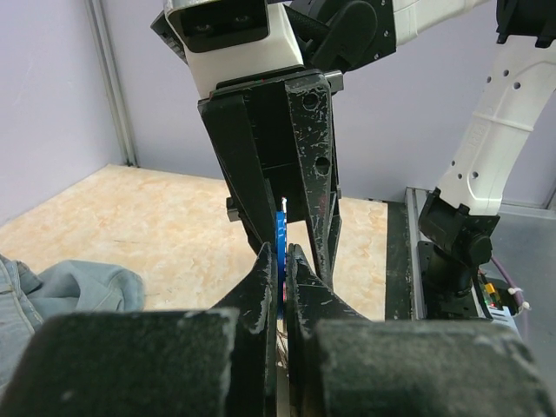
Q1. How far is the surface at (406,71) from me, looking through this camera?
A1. 66.0 centimetres

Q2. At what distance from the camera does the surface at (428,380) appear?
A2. 3.1 centimetres

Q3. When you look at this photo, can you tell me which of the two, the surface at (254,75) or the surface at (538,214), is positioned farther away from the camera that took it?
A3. the surface at (538,214)

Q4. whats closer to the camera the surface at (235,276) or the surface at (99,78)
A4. the surface at (235,276)

